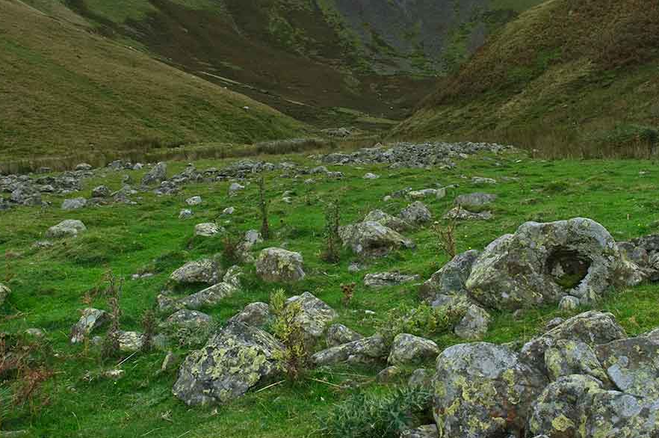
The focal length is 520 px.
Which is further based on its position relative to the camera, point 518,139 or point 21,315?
point 518,139

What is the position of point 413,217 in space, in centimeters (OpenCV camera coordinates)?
(314, -9, 1900)

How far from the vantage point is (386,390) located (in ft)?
24.5

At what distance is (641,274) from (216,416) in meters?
8.65

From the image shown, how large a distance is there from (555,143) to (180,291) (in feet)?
116

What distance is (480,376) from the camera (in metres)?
6.13

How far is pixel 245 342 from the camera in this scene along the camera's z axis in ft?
30.1

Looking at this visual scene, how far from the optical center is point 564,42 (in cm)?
6583

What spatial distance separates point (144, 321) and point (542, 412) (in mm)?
8020

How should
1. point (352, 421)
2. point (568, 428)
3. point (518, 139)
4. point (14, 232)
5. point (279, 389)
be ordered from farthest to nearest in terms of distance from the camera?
point (518, 139) → point (14, 232) → point (279, 389) → point (352, 421) → point (568, 428)

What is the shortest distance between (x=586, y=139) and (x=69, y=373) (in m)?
39.3

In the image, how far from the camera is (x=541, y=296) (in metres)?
9.83

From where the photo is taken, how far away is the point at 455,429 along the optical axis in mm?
5888

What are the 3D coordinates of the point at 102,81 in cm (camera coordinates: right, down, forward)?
(-3261, -1993, 7578)

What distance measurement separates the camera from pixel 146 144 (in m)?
63.0

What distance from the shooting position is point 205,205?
2611 cm

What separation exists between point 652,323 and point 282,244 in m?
11.8

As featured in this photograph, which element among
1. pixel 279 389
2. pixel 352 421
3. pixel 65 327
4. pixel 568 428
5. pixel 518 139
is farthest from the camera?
pixel 518 139

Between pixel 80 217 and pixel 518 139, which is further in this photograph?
pixel 518 139

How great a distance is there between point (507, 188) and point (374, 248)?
11291 mm

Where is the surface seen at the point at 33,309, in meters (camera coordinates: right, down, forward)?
(-7.59, 2.29, 13.90)

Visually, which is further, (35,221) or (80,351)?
(35,221)

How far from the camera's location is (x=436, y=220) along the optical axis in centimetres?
1902
